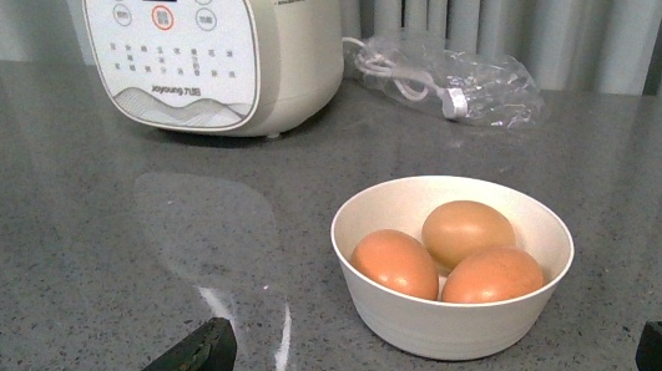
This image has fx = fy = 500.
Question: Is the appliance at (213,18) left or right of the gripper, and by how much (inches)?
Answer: It's 5.6 inches left.

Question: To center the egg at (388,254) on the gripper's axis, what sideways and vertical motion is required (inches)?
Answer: To line the gripper up with the egg at (388,254) in its own frame, it should move 0.3 inches left and 2.5 inches down.

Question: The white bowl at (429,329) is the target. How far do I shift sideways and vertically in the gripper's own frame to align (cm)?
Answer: The gripper should go 1.0 centimetres right and 8.0 centimetres down.

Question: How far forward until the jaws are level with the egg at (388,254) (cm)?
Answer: Roughly 12.4 centimetres.

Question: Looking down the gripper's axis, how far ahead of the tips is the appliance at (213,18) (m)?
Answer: I'd say 0.332 metres.

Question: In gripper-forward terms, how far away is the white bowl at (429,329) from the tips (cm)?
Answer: 9.0 centimetres from the fingertips.

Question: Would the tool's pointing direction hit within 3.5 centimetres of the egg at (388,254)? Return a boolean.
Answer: false

